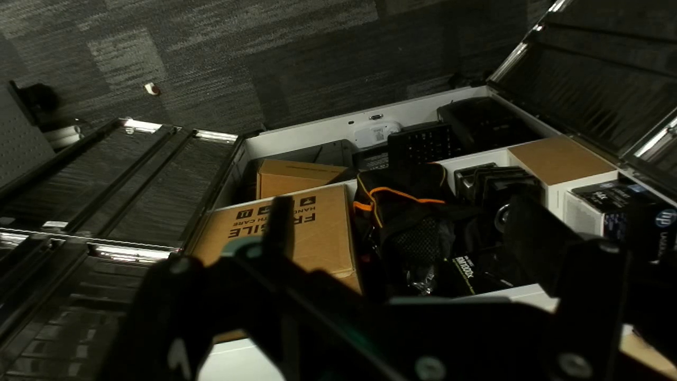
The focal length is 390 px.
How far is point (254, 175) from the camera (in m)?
1.158
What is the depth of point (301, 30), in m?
1.224
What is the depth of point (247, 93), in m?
1.309
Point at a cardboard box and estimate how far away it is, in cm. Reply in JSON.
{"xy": [285, 178], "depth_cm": 95.7}
